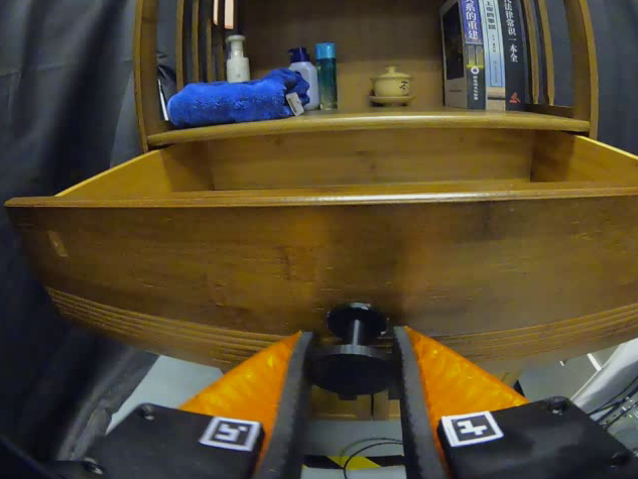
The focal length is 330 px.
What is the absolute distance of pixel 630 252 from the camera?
119 millimetres

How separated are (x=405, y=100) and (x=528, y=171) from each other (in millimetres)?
278

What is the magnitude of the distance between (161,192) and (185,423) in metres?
0.373

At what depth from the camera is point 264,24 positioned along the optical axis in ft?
1.904

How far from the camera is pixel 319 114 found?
1.403ft

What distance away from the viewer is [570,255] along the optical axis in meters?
0.126

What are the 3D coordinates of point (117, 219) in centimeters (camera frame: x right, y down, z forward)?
(-11.0, -0.9, 15.5)

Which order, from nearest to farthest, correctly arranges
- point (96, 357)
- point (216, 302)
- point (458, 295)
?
1. point (458, 295)
2. point (216, 302)
3. point (96, 357)

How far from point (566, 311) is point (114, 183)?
0.391 metres

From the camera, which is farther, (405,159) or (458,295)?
(405,159)

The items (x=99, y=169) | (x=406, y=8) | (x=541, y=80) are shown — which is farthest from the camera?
(x=99, y=169)

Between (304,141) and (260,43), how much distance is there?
0.383 m

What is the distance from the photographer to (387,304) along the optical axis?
15.3 cm

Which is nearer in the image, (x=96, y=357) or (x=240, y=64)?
(x=240, y=64)

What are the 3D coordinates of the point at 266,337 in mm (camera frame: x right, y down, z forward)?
(-30, 63, 177)

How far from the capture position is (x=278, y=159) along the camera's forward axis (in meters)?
0.479

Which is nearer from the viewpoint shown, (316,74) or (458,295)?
(458,295)

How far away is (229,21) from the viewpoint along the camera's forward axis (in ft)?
1.681

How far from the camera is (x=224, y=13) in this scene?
0.485m

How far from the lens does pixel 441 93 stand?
607 mm

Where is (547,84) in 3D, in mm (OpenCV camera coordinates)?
(323, -247, 336)

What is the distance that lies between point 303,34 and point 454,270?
2.272ft

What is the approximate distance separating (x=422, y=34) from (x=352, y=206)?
0.665 metres
